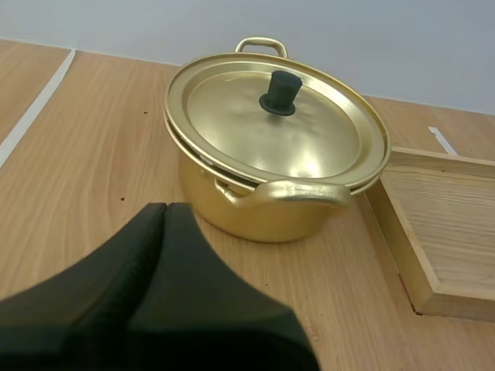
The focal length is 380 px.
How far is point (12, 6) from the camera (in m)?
0.45
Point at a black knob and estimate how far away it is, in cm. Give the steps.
Position in the image: (282, 92)
Endpoints: (274, 113), (287, 71)
Span in pixels = √((287 − 274)² + (113 − 71)²) = 44 px
True span ≈ 3.2 cm
Depth = focal length × true span / span in pixels = 380 × 3.2 / 44 = 27.6 cm
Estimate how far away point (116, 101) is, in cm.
40.5
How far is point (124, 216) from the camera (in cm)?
27.9
